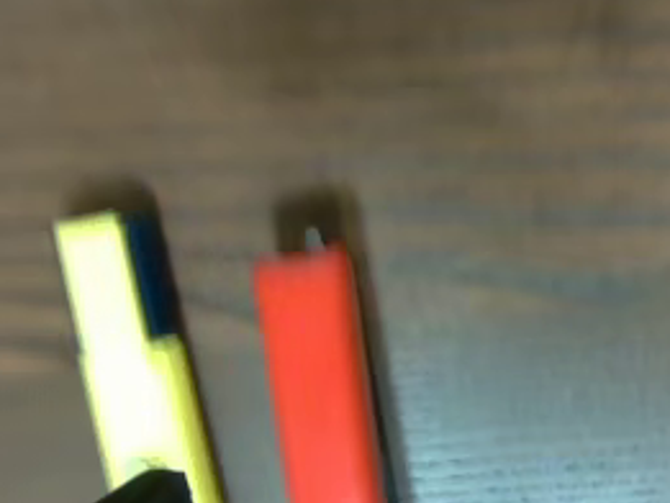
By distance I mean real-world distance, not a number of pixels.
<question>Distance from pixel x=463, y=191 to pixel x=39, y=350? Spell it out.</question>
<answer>Twelve centimetres</answer>
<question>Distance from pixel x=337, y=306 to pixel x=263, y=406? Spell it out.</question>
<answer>Five centimetres</answer>
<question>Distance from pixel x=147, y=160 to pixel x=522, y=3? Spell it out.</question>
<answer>Eleven centimetres</answer>
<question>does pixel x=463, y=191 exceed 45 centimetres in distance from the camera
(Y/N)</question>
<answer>N</answer>
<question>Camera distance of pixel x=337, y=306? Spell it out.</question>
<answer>Twenty centimetres</answer>
